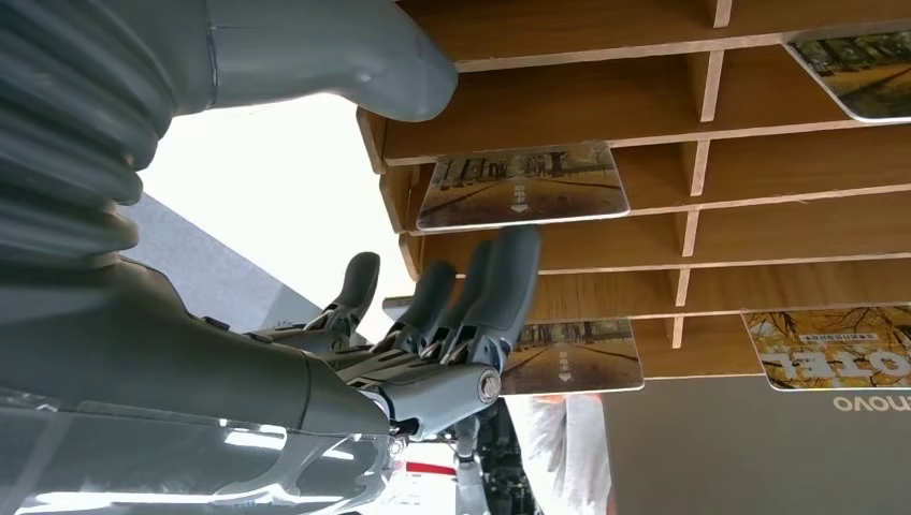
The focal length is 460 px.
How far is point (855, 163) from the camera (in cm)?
14.1
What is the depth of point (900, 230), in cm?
15.5
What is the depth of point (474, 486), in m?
1.800
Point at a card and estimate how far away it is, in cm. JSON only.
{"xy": [491, 190], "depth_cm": 13.0}
